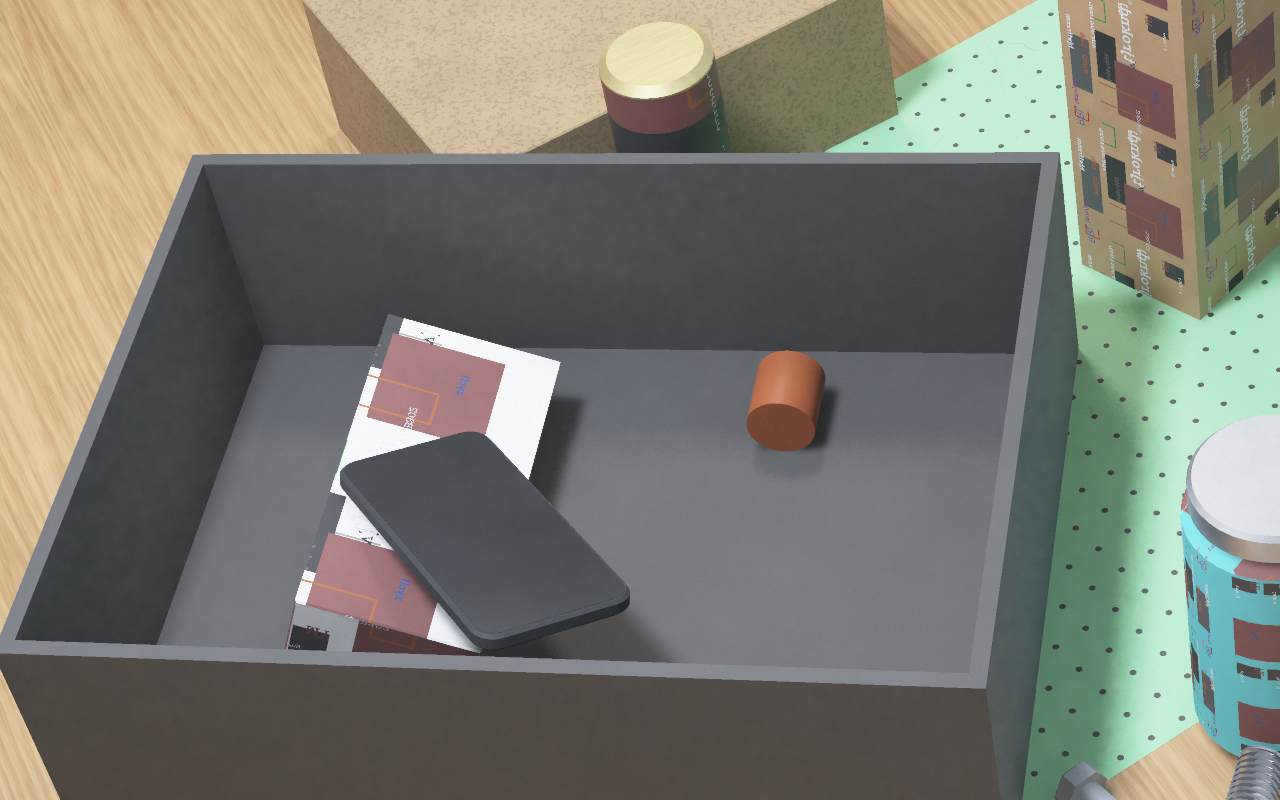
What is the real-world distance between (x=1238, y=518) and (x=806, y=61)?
1.429 ft

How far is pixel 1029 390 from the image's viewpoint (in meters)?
1.355

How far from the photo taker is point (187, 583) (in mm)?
1510

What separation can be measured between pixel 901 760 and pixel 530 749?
0.488ft

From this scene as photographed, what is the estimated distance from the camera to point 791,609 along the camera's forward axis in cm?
144.1

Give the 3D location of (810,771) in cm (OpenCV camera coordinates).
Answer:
(6.6, 14.5, 129.7)

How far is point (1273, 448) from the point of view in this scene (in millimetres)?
1277

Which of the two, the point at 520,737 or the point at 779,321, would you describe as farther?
the point at 779,321

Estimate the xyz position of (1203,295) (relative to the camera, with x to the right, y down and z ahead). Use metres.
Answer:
(0.257, -0.048, 1.519)

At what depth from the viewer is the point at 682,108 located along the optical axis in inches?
59.27

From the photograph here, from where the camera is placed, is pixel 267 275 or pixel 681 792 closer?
pixel 681 792

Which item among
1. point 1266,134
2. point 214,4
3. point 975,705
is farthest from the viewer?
point 214,4

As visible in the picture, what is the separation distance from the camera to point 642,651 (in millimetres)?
1438

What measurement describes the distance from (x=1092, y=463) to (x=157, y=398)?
416 mm

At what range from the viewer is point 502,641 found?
4.404 feet

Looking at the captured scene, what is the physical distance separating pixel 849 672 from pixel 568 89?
16.67 inches

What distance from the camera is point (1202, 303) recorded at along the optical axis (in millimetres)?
1521
